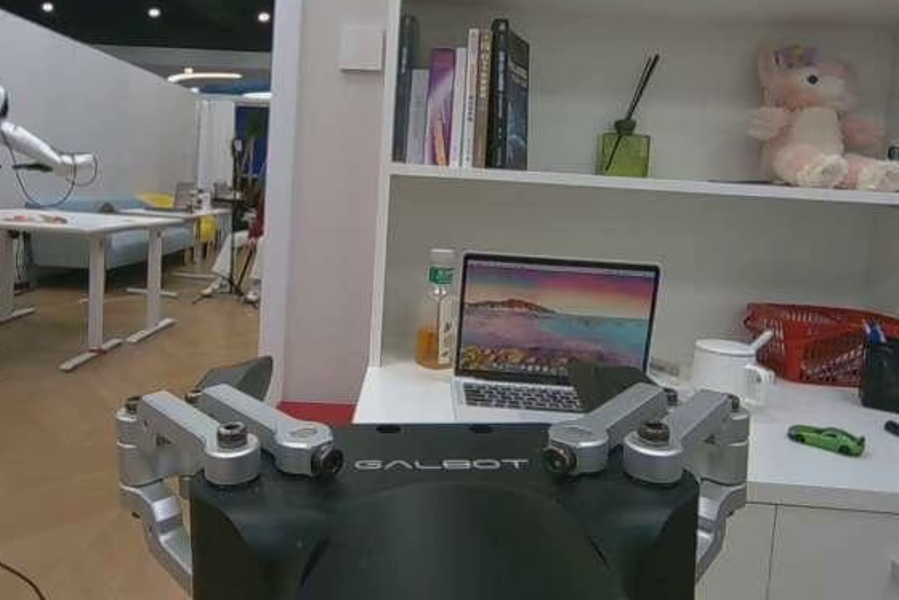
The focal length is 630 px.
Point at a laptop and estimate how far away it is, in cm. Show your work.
Position in the image: (553, 340)
Endpoints: (458, 336), (649, 348)
Size in pixels = sqrt((649 - 458)^2 + (348 - 336)^2) = 191 px
Actual size ≈ 29.2 cm
Depth = focal length * actual size / size in pixels = 630 * 29.2 / 191 = 96.3 cm
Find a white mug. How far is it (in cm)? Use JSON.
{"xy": [721, 369], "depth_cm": 92.2}
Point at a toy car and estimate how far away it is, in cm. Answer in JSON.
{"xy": [827, 440], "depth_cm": 81.0}
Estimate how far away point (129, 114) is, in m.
6.601
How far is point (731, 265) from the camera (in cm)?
126.0
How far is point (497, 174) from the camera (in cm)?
102.4
